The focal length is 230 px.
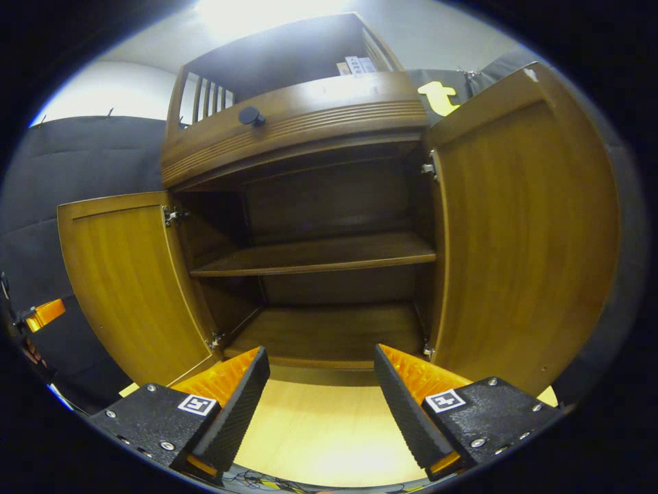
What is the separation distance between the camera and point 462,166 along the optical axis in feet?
0.667

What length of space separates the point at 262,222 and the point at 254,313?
37.7 centimetres

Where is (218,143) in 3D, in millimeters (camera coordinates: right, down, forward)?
(-213, -232, 346)

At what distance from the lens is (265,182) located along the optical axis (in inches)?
25.44

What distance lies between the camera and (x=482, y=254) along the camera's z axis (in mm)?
196

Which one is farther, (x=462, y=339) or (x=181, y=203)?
(x=181, y=203)

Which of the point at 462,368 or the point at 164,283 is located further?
the point at 164,283

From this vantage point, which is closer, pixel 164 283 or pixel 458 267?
pixel 458 267

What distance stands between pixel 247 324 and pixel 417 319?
21.47 inches

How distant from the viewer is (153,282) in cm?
35.8

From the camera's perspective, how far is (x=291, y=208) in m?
0.653

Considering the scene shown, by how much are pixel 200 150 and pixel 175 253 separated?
275 mm

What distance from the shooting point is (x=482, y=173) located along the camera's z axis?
16.9 centimetres

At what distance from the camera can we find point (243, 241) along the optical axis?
0.703 meters

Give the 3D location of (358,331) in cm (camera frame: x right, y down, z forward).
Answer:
(8.2, 25.6, 54.4)

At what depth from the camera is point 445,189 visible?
26.5 cm

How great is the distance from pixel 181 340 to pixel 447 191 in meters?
0.642
